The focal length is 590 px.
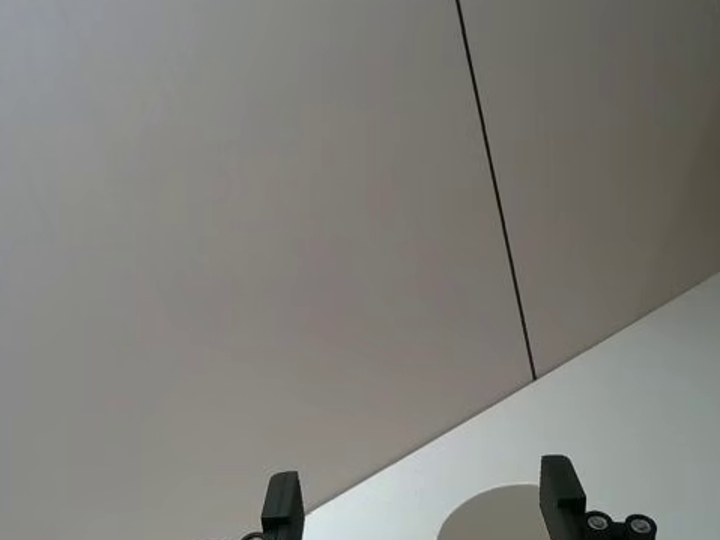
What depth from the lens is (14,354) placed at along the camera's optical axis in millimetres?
421

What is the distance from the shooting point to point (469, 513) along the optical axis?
0.32 metres

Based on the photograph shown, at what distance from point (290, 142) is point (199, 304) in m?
0.15

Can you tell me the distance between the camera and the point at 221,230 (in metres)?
0.47

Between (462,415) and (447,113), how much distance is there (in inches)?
11.59

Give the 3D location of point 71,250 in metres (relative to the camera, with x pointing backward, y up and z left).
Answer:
(-0.426, 0.013, 0.201)

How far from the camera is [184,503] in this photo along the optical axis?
1.605 ft

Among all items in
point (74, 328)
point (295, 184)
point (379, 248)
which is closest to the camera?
point (74, 328)

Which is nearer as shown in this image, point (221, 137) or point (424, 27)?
point (221, 137)

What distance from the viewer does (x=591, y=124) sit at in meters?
0.60

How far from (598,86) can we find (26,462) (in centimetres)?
60.5

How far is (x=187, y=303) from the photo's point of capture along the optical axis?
465 millimetres

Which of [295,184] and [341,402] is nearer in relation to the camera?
[295,184]

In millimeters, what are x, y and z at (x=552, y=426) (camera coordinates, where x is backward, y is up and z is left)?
(-538, -146, -180)

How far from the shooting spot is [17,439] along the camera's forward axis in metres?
0.43

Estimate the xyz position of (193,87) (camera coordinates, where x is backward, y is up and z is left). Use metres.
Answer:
(-0.441, 0.132, 0.120)

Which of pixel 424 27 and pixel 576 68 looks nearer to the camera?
pixel 424 27

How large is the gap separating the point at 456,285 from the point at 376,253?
92mm

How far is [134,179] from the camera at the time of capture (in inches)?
17.14

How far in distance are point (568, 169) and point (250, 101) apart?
328mm

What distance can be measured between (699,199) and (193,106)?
0.58 meters

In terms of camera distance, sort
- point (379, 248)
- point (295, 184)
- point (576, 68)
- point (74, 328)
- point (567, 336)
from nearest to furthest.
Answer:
point (74, 328)
point (295, 184)
point (379, 248)
point (576, 68)
point (567, 336)

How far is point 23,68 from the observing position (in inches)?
15.60
